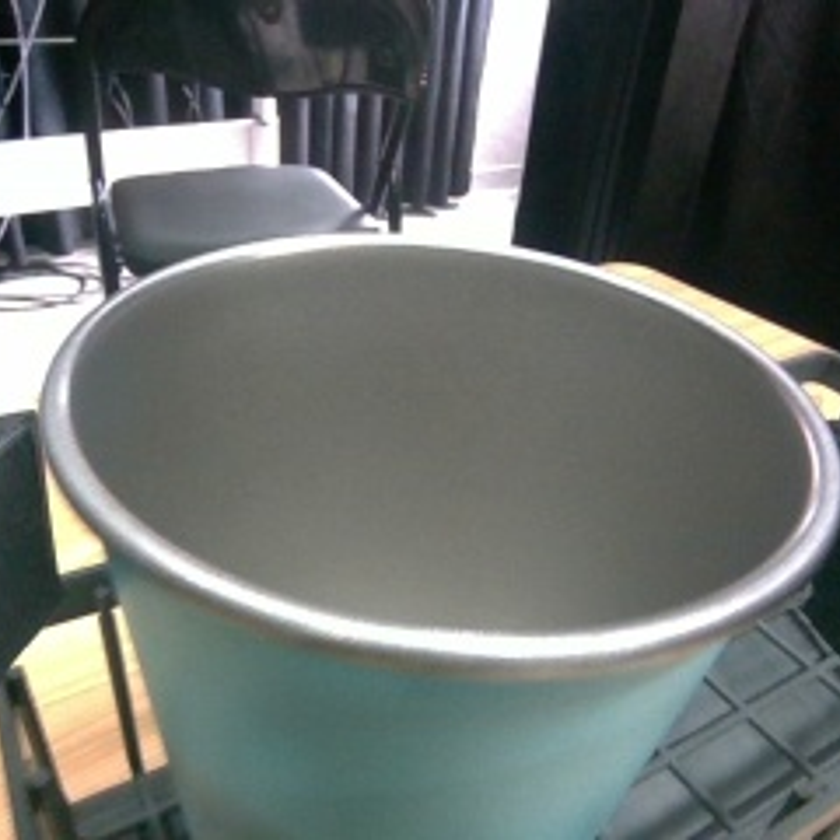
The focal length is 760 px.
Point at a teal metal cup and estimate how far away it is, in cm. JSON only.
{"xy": [456, 484], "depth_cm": 13.6}
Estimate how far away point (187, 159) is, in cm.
167.6
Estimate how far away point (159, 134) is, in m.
1.633
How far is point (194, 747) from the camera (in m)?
0.069
